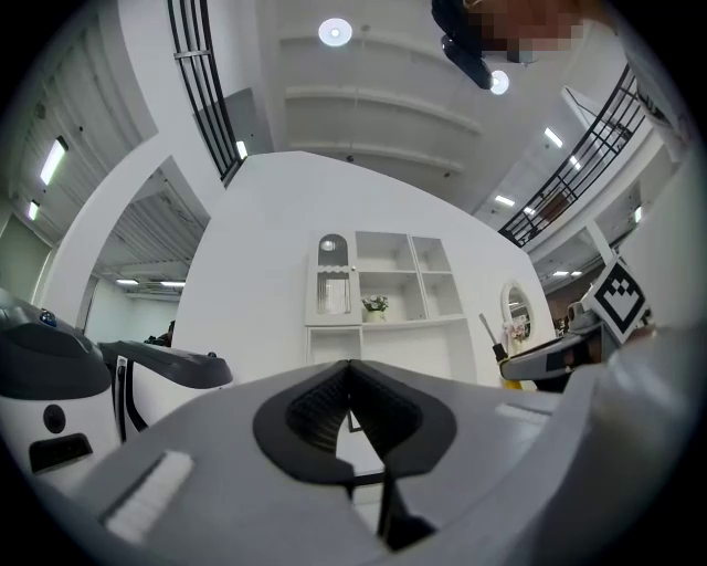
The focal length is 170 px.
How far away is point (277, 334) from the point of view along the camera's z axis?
1.014 metres

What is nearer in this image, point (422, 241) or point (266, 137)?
point (422, 241)

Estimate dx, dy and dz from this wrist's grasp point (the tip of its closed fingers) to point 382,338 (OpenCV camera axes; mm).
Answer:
(215, 345, 980)

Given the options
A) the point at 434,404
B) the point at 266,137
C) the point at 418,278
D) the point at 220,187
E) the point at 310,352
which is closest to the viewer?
the point at 434,404

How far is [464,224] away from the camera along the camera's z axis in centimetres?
175.9

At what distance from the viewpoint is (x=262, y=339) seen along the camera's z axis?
3.236 ft

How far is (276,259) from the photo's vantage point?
4.090 feet

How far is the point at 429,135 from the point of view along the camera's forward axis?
11.416 feet

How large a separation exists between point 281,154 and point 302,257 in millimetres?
1961

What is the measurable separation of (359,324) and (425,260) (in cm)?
93.8

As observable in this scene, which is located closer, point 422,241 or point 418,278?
point 418,278

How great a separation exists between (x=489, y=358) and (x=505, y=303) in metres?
0.632

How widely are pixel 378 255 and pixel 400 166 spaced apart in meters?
4.665

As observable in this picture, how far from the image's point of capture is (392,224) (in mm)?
1553

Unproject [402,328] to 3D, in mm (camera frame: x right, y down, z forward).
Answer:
(370, 341, 1118)

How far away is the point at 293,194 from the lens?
1.608 m

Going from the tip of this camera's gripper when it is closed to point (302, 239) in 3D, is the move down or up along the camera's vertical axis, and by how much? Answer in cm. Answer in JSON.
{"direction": "up", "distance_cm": 40.1}

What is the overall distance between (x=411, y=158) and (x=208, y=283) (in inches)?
221.35

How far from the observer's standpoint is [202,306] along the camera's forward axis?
101.9cm

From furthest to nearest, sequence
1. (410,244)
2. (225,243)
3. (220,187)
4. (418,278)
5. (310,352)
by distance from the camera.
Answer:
(220,187), (225,243), (410,244), (418,278), (310,352)

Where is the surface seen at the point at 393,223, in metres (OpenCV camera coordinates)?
(0.430, -0.557, 1.559)

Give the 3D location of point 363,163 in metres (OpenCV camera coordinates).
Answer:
(0.419, -3.521, 4.379)

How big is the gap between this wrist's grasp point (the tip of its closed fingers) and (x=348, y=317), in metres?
0.761

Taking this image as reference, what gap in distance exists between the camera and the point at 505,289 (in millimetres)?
1406

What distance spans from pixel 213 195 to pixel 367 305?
194.4 cm

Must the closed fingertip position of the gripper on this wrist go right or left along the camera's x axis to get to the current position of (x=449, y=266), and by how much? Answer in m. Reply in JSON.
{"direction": "right", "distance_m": 0.719}

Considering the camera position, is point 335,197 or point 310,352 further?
point 335,197
